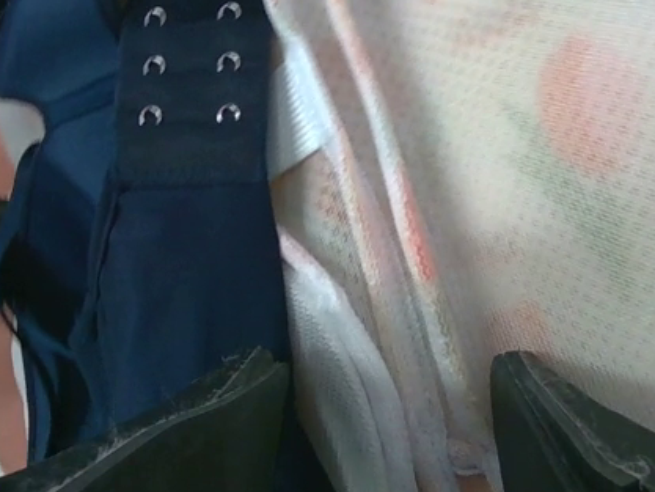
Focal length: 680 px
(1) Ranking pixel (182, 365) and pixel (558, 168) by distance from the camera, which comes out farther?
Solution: pixel (182, 365)
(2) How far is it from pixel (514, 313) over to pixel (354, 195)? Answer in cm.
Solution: around 4.3 centimeters
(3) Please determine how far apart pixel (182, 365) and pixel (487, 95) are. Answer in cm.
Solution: around 9.1 centimeters
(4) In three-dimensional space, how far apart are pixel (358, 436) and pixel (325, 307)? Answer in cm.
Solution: around 2.9 centimeters
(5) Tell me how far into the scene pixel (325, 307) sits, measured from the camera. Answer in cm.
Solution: around 15.2 centimeters
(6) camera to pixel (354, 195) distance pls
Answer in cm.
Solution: around 15.0 centimeters
